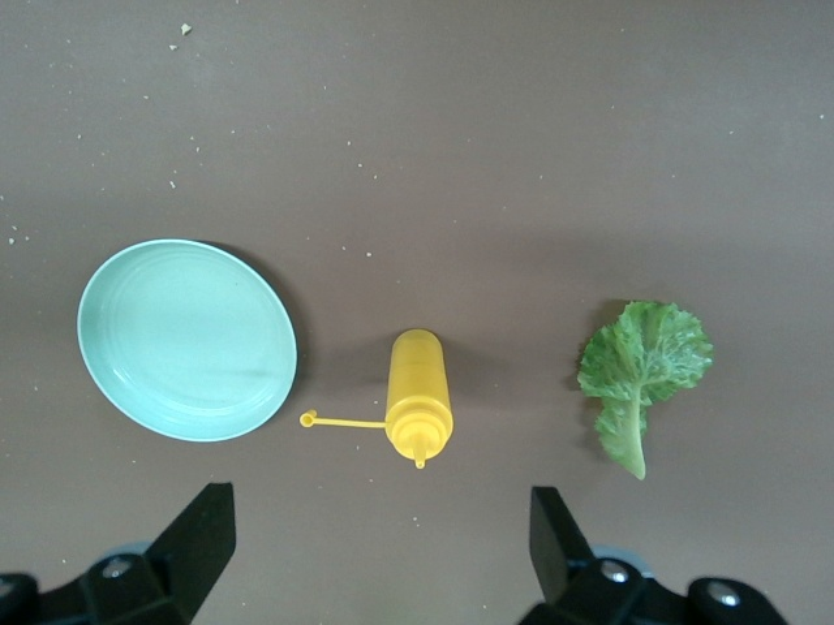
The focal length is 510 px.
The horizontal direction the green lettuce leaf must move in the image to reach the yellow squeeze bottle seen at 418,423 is left.
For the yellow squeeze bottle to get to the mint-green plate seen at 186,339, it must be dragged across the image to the left.
